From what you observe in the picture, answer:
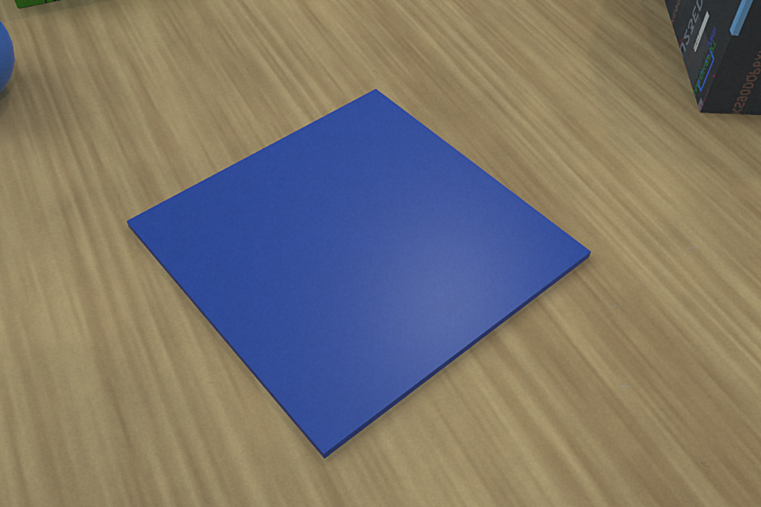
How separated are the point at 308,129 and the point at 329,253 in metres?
0.059

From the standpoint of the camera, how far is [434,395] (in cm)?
21.2

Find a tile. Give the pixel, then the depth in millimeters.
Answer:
(354,261), 238 millimeters

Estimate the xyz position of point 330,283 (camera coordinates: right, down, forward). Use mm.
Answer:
(-15, 9, 233)

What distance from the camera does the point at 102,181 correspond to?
0.870ft

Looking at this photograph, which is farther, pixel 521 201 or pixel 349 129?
pixel 349 129

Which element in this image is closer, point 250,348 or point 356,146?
point 250,348

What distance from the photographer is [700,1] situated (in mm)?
292

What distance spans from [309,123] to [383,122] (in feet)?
0.088

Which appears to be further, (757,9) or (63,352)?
(757,9)

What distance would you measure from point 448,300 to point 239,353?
63mm

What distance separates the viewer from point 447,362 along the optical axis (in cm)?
21.7

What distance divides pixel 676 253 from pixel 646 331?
0.034 m

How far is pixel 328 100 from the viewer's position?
293 millimetres

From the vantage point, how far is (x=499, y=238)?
244mm

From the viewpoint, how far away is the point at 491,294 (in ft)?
0.756

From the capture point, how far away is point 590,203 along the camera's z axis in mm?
258

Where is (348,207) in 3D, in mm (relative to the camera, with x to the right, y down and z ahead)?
(-11, -15, 253)
